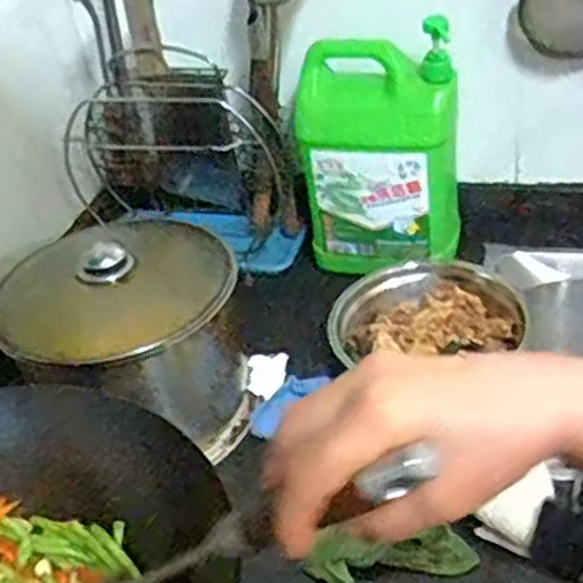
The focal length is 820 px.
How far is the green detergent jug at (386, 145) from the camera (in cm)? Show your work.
Edges: (360, 38), (360, 276)
Physical size ≈ 28.5 cm
Size in the image = 276 - 38 = 238 px
Distance from the camera = focal length × physical size / size in the image = 820 × 28.5 / 238 = 98.2 cm
